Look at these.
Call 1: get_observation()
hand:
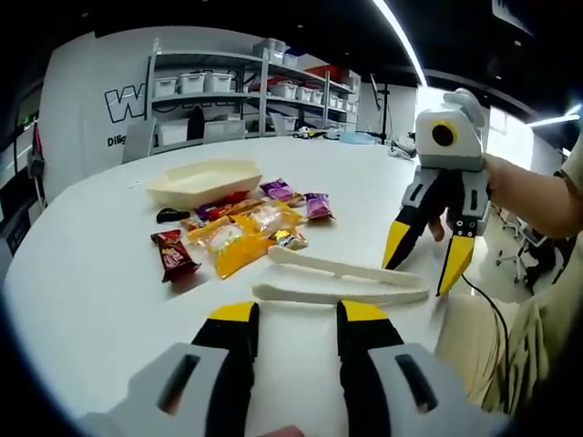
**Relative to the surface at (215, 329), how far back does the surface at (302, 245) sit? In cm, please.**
Approximately 12.0 cm.

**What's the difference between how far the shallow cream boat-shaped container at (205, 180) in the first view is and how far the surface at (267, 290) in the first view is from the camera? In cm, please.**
Approximately 22.0 cm.

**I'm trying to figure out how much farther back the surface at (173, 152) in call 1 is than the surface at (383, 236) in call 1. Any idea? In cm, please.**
Approximately 58.5 cm.

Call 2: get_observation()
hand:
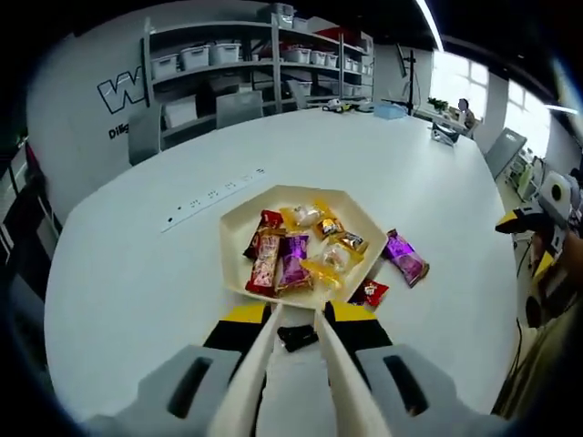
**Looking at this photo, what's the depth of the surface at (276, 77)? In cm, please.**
Approximately 190.3 cm.

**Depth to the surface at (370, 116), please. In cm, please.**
Approximately 102.6 cm.

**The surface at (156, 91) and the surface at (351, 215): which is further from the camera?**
The surface at (156, 91).

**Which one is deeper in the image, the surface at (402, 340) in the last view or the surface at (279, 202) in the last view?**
The surface at (279, 202) in the last view.

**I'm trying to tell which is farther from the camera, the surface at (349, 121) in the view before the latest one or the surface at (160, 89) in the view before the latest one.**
The surface at (349, 121) in the view before the latest one.

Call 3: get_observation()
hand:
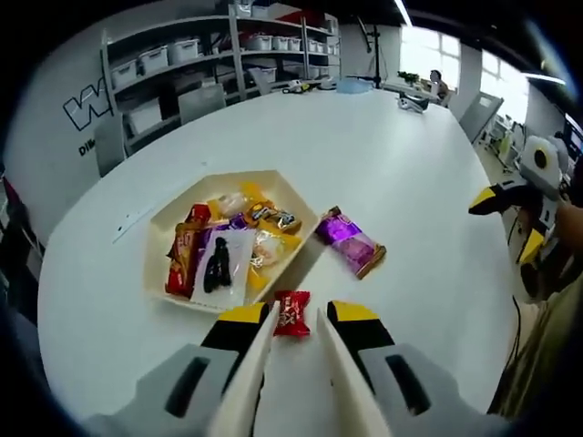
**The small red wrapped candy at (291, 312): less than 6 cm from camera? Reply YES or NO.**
NO.

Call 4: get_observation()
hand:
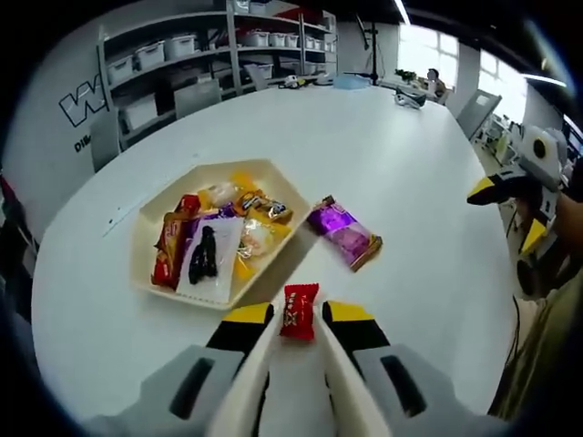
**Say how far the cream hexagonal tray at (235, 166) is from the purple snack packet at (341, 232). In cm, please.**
Approximately 17.0 cm.

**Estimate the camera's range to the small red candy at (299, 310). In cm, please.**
Approximately 12.4 cm.

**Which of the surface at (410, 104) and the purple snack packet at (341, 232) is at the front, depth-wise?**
The purple snack packet at (341, 232).

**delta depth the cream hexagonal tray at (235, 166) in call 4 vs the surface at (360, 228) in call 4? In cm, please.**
Approximately 7.6 cm.

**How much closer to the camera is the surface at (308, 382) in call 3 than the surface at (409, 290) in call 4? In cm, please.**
3.6 cm.

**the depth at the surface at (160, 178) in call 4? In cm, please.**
Approximately 31.3 cm.

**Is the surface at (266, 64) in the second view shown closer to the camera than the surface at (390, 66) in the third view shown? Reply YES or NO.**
YES.

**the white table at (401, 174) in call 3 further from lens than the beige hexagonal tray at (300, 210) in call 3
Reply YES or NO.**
YES.

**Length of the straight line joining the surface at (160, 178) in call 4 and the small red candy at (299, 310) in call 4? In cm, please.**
Approximately 36.4 cm.

